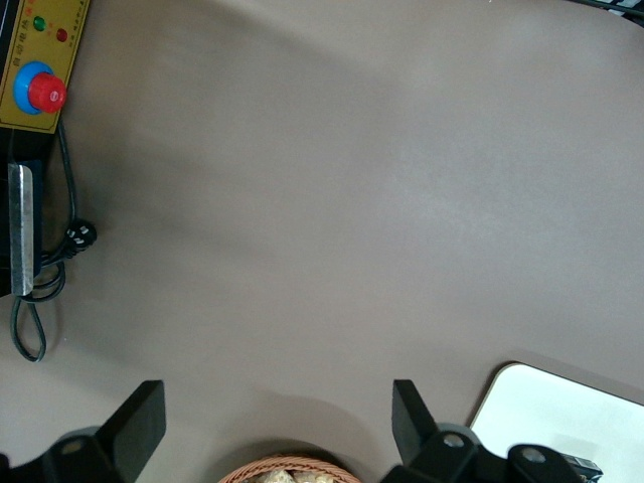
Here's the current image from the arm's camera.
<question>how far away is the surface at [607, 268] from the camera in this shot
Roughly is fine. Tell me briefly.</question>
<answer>513 mm.</answer>
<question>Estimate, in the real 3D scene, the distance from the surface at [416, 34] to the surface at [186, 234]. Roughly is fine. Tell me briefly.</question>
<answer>Looks like 379 mm.</answer>
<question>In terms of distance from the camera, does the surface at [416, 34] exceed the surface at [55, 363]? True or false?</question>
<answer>false</answer>
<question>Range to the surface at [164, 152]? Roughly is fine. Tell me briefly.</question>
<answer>Estimated at 493 mm.</answer>
